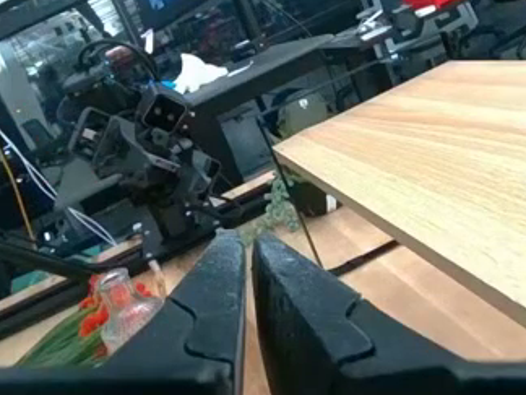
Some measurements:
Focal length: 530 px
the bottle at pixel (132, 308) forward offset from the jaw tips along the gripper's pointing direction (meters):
0.260
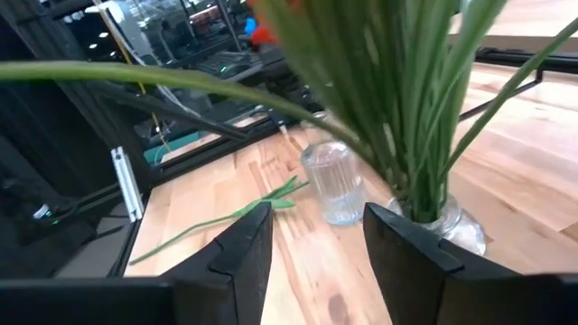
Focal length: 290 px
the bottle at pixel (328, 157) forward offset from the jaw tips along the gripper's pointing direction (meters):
0.189
